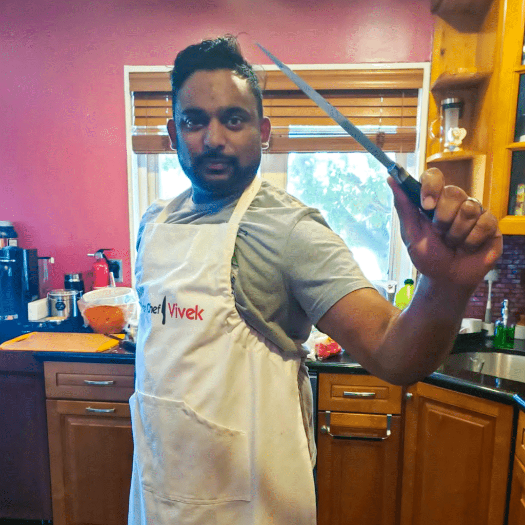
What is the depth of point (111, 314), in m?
1.733
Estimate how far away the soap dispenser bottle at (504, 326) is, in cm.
165.3
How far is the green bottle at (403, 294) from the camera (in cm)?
176.6
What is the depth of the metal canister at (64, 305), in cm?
191.9
